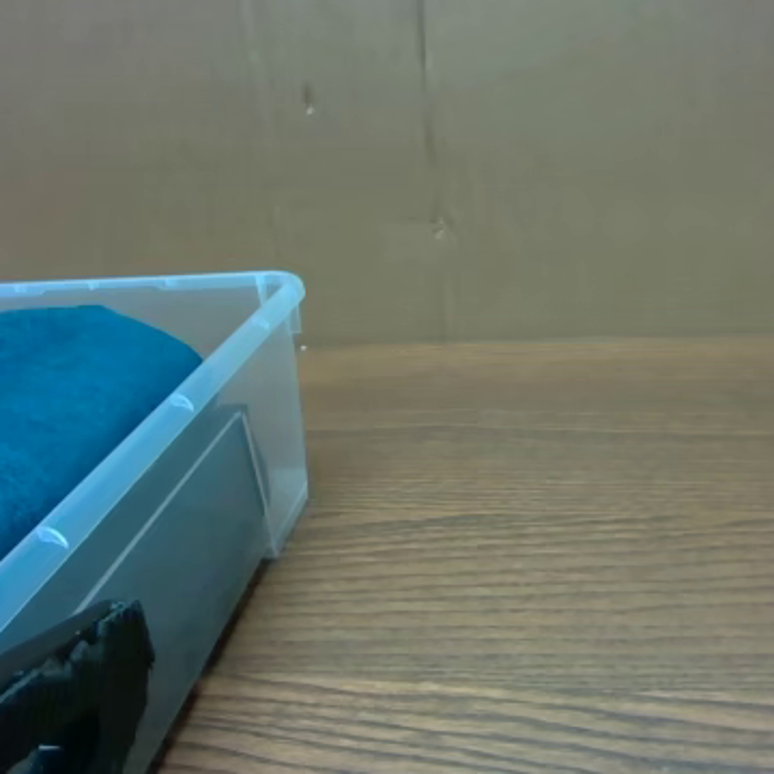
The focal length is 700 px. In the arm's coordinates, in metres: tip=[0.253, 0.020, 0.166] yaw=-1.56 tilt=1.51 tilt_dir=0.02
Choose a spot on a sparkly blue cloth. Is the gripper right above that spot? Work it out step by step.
Sparkly blue cloth: at (35, 383)
Where the gripper would land: below the picture
Gap right in the picture ≈ -0.200 m
Gap up in the picture ≈ 0.203 m
Picture right, in the arm's axes = (cos(yaw), sin(yaw)) = (cos(-1.56), sin(-1.56)) = (0.011, -1.000)
Picture up, in the arm's axes = (-sin(yaw), cos(yaw)) = (1.000, 0.011)
Move = gap right × picture right + gap up × picture up = -0.200 × (0.011, -1.000) + 0.203 × (1.000, 0.011) = (0.201, 0.202) m
Target = tip + move = (0.253, 0.020) + (0.201, 0.202) = (0.454, 0.222) m
Distance to move = √(0.201² + 0.202²) = 0.285 m
Lined up (within 0.02 m)? 0.285 ≥ 0.02, so no
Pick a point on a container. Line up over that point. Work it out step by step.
Container: at (160, 534)
Where the gripper would land: below the picture
Gap right in the picture ≈ -0.128 m
Gap up in the picture ≈ 0.142 m
Picture right, in the arm's axes = (cos(yaw), sin(yaw)) = (cos(-1.56), sin(-1.56)) = (0.011, -1.000)
Picture up, in the arm's axes = (-sin(yaw), cos(yaw)) = (1.000, 0.011)
Move = gap right × picture right + gap up × picture up = -0.128 × (0.011, -1.000) + 0.142 × (1.000, 0.011) = (0.141, 0.130) m
Target = tip + move = (0.253, 0.020) + (0.141, 0.130) = (0.394, 0.150) m
Distance to move = √(0.141² + 0.130²) = 0.192 m
Lined up before moving (within 0.02 m)? 0.192 ≥ 0.02, so no
